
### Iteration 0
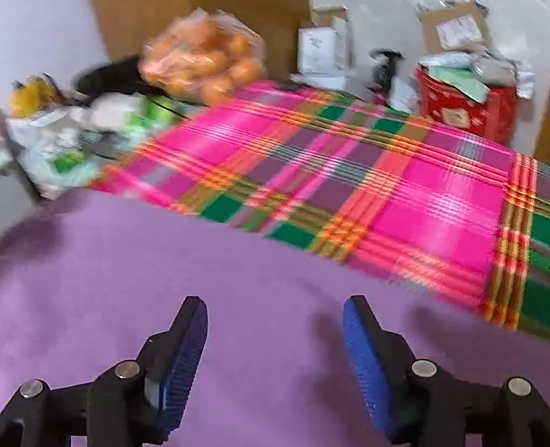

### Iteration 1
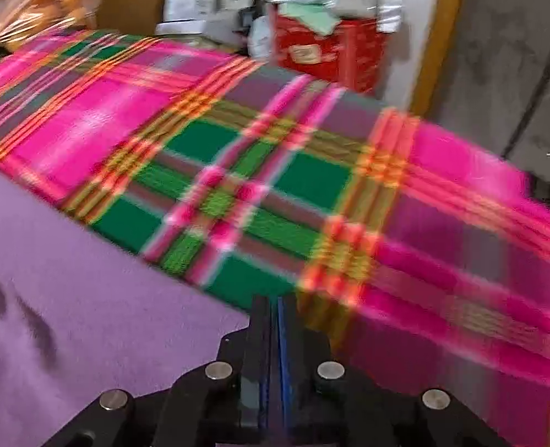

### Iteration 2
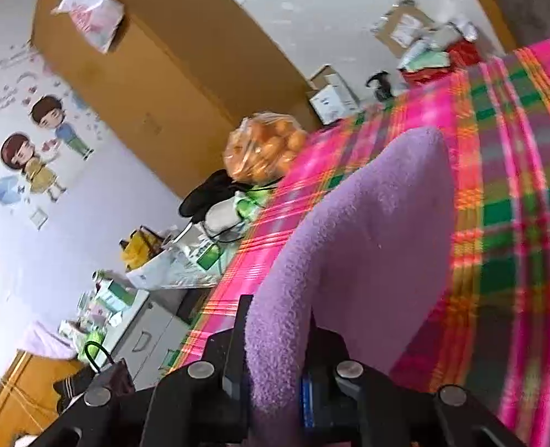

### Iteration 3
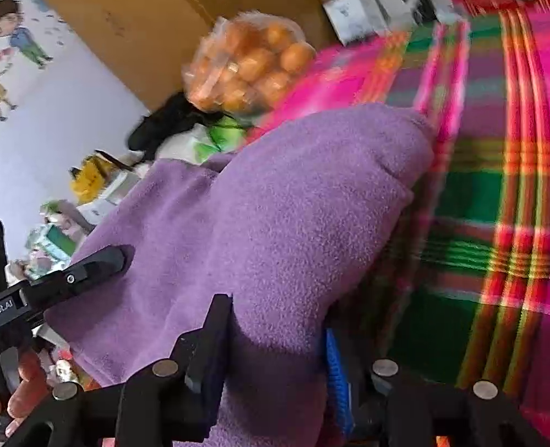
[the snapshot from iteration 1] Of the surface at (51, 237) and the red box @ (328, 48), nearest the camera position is the surface at (51, 237).
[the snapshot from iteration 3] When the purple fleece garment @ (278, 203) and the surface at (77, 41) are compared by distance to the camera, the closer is the purple fleece garment @ (278, 203).
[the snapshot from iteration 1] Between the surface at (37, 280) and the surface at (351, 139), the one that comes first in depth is the surface at (37, 280).
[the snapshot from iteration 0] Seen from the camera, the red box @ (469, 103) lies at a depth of 75.3 cm.
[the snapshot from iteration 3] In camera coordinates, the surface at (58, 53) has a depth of 117.6 cm.
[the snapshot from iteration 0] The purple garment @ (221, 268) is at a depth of 23.6 cm.
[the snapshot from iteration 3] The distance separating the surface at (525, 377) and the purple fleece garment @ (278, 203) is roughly 12.4 cm.
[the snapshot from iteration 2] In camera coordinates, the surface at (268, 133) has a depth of 104.4 cm.
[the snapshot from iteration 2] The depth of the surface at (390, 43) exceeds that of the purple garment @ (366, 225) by 101.7 cm.
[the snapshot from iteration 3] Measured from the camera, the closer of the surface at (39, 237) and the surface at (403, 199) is the surface at (403, 199).
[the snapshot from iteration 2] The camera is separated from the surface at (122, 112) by 154.3 cm.
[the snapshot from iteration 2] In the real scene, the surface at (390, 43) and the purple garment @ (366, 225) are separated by 130.6 cm, point to point.
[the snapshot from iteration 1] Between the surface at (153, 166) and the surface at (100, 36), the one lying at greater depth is the surface at (100, 36).
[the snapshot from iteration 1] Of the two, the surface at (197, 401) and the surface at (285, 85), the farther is the surface at (285, 85).
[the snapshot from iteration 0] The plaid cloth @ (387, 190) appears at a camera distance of 28.2 cm.
